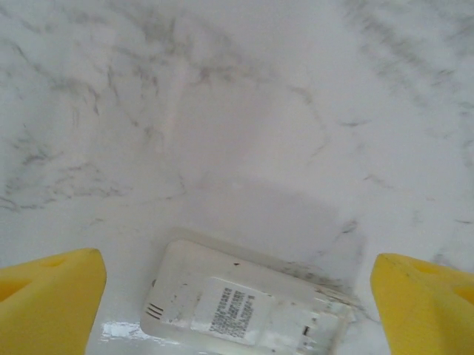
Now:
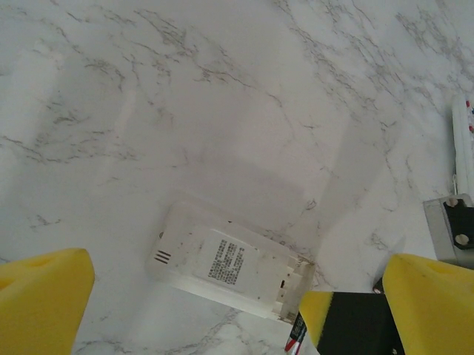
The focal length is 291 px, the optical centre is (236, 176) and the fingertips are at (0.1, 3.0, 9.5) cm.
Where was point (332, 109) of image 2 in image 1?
[385, 95]
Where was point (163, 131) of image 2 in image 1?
[152, 156]
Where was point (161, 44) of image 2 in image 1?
[142, 43]
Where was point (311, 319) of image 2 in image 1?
out of view
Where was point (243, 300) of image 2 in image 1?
[254, 353]
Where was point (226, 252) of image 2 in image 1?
[231, 302]
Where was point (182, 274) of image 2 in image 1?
[178, 330]
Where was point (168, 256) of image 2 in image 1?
[160, 311]
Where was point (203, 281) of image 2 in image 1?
[203, 336]
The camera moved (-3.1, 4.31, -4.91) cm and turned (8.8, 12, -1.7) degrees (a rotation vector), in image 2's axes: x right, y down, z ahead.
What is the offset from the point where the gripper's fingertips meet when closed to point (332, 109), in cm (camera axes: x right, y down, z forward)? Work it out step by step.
Match in image 1: (385, 95)
Lens distortion: small
Without the rotation = (385, 95) rotated by (-8.8, -12, 1.7) degrees = (313, 149)
Shift in y = 149 - 109 = 40 px
Pixels from centre = 149 - 176 = -27 px
Depth = (focal length * move down - pixels from centre * move ahead) / shift = (291 * 4.31 - (-27) * (-4.91)) / 40 = (1254.21 - 132.57) / 40 = 1121.64 / 40 = 28.0 cm
Right of the camera = (x - centre x) * depth / focal length = (332 - 236) * 28.0 / 291 = 9.2 cm
Down from the camera = (y - centre y) * depth / focal length = (109 - 176) * 28.0 / 291 = -6.4 cm
Offset = (right, down, depth) - fingertips = (9.2, -6.4, 28.0) - (0.1, 3.0, 9.5) = (9.1, -9.4, 18.5) cm
Would closing now pinch that exact spot? no
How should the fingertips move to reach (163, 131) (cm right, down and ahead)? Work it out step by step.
Match in image 1: (152, 156)
Lens distortion: small
Without the rotation = (152, 156) rotated by (-8.8, -12, 1.7) degrees = (80, 197)
Shift in x = 80 - 163 = -83 px
Pixels from centre = 80 - 236 = -156 px
Depth = (focal length * move right - pixels from centre * move ahead) / shift = (291 * (-3.1) - (-156) * (-4.91)) / (-83) = (-902.1 - 765.96) / (-83) = -1668.06 / (-83) = 20.1 cm
Right of the camera = (x - centre x) * depth / focal length = (163 - 236) * 20.1 / 291 = -5.0 cm
Down from the camera = (y - centre y) * depth / focal length = (131 - 176) * 20.1 / 291 = -3.1 cm
Offset = (right, down, depth) - fingertips = (-5.0, -3.1, 20.1) - (0.1, 3.0, 9.5) = (-5.1, -6.1, 10.6) cm
Would closing now pinch that exact spot? no
